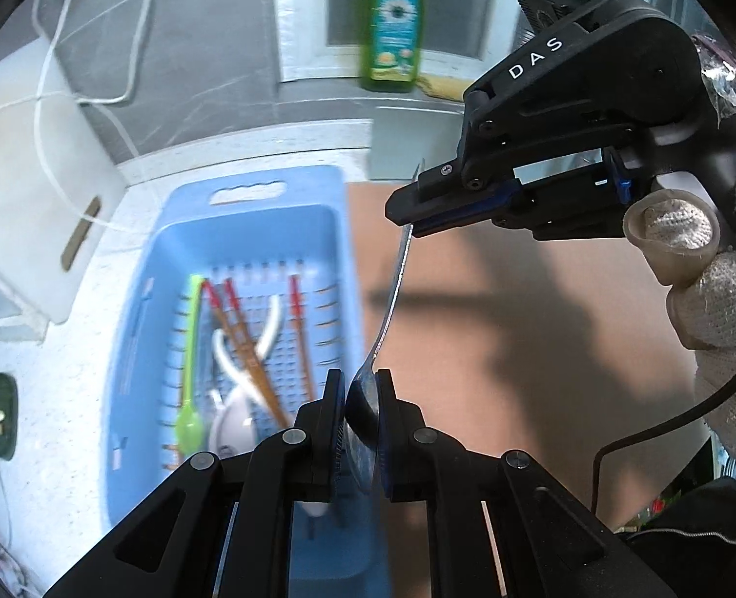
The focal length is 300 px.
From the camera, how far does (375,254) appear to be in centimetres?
28.3

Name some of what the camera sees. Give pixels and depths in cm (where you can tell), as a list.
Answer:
- white spoon (237, 416): 19.6 cm
- green spoon (190, 362): 22.5 cm
- metal spoon (392, 293)
- green bottle (395, 30)
- blue slotted basket (246, 230): 24.5 cm

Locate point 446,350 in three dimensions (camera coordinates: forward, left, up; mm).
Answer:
(232, -63, -41)

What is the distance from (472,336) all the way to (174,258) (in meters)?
0.279

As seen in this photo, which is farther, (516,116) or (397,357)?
(397,357)

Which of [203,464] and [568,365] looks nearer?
[203,464]

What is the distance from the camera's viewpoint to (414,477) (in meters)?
0.066

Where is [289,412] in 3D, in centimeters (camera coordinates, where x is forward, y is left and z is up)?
(21.4, 6.0, -8.7)

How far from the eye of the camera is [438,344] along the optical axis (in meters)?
0.235

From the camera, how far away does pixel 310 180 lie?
25.5cm

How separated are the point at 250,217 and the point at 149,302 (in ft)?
0.373

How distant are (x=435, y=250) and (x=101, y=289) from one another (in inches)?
15.91

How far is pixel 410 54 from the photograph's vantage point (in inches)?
12.88

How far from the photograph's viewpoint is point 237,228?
0.242 meters

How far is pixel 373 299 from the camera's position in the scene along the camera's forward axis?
256 millimetres

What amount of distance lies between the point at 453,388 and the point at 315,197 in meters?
0.189

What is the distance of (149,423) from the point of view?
0.172m

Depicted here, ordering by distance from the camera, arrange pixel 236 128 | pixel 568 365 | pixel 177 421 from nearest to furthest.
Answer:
pixel 177 421 < pixel 568 365 < pixel 236 128
